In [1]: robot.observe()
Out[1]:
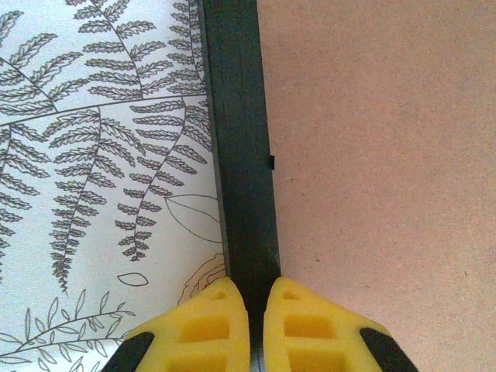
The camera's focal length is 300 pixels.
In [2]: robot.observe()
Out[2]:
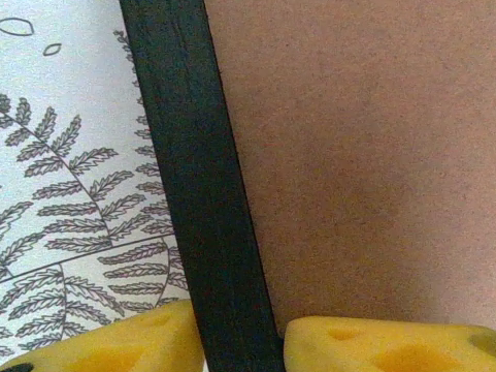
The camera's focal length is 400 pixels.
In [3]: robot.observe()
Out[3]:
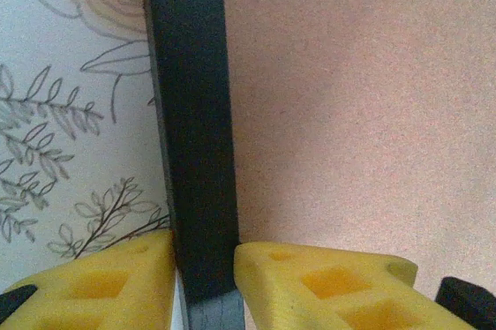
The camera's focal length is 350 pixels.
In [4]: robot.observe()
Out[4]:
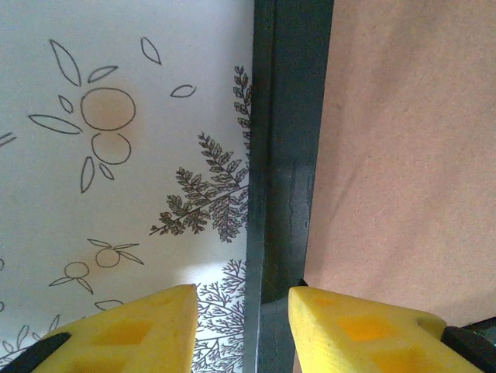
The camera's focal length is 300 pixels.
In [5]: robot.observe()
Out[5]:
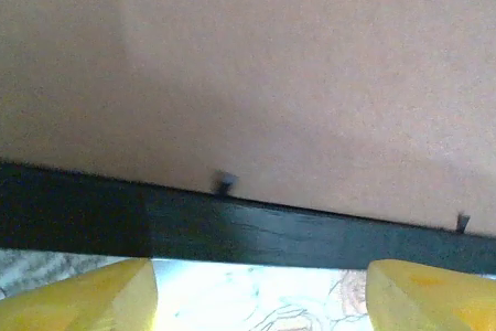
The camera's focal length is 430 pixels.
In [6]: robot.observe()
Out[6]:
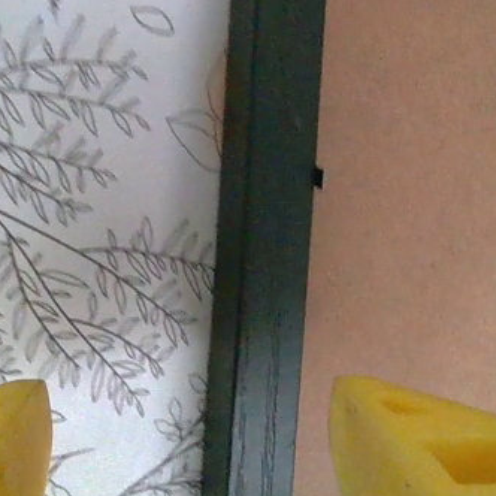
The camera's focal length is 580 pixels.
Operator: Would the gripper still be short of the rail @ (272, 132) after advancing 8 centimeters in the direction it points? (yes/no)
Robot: no
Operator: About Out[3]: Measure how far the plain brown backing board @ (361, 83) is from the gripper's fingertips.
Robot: 6.0 centimeters
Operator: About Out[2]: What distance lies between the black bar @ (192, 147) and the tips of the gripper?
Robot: 4.6 centimeters
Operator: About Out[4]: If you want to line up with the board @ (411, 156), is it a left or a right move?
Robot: right
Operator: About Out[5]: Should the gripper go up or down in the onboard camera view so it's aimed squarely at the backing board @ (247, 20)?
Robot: up
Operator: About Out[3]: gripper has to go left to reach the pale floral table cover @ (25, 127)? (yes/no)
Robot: yes
